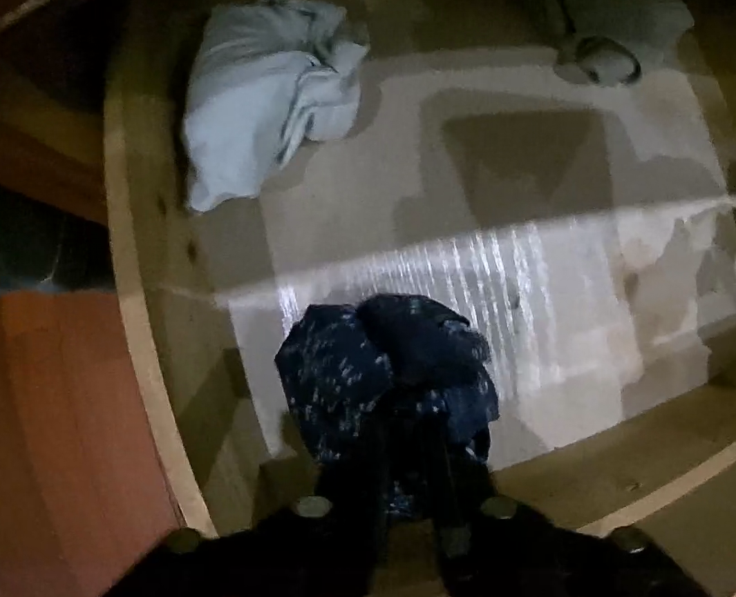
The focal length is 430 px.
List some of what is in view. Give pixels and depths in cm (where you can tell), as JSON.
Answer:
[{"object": "wooden drawer", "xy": [131, 263]}, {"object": "bunched navy patterned underwear", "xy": [382, 373], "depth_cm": 13.1}]

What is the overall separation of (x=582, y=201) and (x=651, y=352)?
0.079 meters

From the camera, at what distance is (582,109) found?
17.0 centimetres

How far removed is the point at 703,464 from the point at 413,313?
13.9cm

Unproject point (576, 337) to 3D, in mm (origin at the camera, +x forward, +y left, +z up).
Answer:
(166, -89, -16)

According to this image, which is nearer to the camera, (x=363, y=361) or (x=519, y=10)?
(x=363, y=361)

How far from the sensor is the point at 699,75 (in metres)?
0.176

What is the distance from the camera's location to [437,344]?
135 millimetres

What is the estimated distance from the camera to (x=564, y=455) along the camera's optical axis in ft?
0.529

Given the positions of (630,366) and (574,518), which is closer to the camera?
(574,518)

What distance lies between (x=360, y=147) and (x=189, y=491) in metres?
0.139

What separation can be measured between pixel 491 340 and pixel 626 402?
7.6cm

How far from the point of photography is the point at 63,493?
1.418 feet

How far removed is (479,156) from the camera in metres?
0.167

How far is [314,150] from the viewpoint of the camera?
164 mm

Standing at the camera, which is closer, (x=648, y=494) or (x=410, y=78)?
(x=648, y=494)

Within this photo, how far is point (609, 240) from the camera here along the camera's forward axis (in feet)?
0.552

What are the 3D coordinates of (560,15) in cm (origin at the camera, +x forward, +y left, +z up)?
(15.6, -8.9, 13.8)
